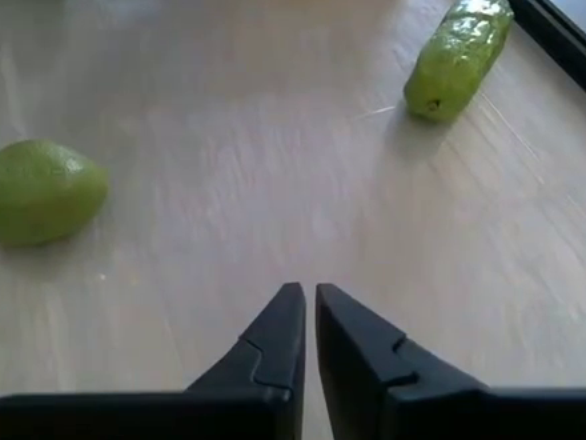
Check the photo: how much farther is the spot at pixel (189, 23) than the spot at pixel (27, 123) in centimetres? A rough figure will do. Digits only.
6
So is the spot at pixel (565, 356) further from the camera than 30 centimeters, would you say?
nope
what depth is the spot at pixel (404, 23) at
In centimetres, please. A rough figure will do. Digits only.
33
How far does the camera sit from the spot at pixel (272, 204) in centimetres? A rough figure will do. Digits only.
23
